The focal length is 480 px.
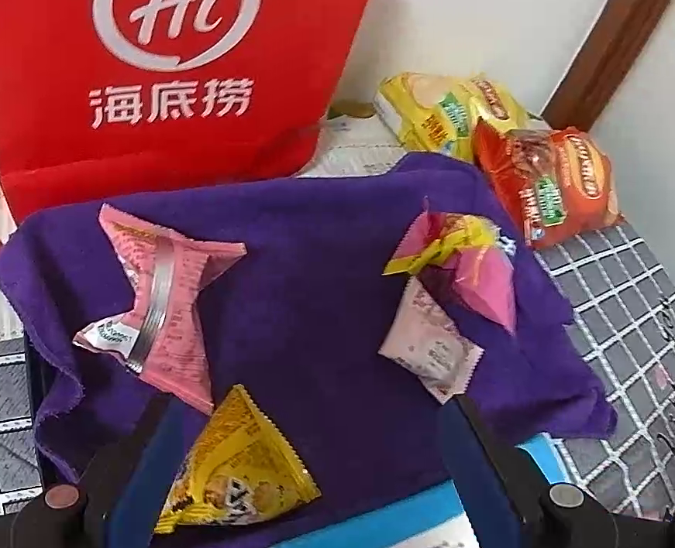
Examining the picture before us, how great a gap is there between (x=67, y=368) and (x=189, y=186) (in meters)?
0.156

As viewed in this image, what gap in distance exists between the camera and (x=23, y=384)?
0.713ft

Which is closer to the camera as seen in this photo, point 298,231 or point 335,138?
point 298,231

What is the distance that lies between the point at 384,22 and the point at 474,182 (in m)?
0.185

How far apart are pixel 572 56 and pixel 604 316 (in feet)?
1.348

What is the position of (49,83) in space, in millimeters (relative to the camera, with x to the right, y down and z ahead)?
(-150, -101, 202)

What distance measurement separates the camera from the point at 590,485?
28.1 cm

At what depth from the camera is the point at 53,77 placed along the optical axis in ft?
0.656

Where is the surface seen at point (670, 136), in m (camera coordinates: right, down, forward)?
(0.464, -0.190, 0.521)

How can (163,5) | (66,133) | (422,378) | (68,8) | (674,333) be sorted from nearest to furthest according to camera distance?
(68,8) < (163,5) < (66,133) < (422,378) < (674,333)

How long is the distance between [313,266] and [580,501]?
254 mm

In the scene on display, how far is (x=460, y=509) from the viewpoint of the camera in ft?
0.629

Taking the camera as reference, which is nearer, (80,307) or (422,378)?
(80,307)

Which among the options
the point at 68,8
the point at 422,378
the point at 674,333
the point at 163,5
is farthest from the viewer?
the point at 674,333

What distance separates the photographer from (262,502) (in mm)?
191

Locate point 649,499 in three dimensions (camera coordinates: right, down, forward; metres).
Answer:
(0.248, 0.175, 0.283)

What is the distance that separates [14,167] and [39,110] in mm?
47

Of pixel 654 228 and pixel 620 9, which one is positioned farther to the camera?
pixel 654 228

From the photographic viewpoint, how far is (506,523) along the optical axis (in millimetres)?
72

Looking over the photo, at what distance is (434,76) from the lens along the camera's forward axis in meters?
0.425

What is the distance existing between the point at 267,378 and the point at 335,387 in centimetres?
4.0

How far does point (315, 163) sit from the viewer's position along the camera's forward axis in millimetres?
391

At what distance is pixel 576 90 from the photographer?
603mm
